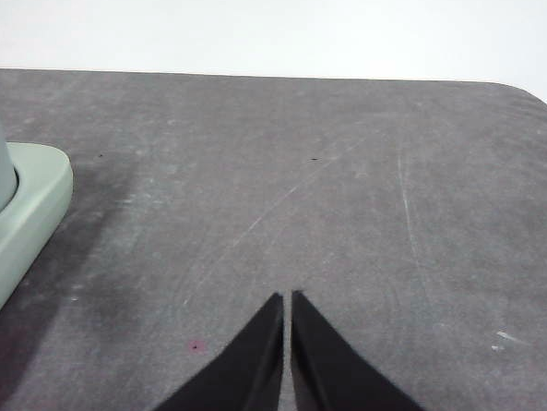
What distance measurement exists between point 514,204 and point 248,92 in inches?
15.23

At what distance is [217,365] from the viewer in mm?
82

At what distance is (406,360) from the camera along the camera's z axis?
0.797 ft

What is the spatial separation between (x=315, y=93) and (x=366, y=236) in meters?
0.346

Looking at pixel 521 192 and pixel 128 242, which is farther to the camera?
pixel 521 192

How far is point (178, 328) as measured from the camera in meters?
0.258

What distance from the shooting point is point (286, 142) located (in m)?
0.481

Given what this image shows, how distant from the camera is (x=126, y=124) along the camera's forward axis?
0.506m

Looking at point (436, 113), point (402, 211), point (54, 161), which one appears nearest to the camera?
point (54, 161)

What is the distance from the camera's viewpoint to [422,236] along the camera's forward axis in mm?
341

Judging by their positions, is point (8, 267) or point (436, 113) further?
point (436, 113)

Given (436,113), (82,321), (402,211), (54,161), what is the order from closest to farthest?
(82,321), (54,161), (402,211), (436,113)

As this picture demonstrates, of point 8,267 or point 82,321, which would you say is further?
point 82,321

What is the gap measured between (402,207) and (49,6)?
0.590 metres

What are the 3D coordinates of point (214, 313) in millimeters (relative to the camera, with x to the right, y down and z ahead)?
(-38, 69, 268)

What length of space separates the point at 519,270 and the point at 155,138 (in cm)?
38.2

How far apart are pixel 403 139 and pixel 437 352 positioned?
0.308 m

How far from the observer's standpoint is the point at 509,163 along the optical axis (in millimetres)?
457

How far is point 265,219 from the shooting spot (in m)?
0.356

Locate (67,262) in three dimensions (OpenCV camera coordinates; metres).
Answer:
(-0.147, 0.041, 0.303)

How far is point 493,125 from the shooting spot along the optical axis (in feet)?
1.795

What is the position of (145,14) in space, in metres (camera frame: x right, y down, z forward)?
(-0.192, -0.287, 0.634)

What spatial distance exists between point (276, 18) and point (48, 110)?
1.143 feet
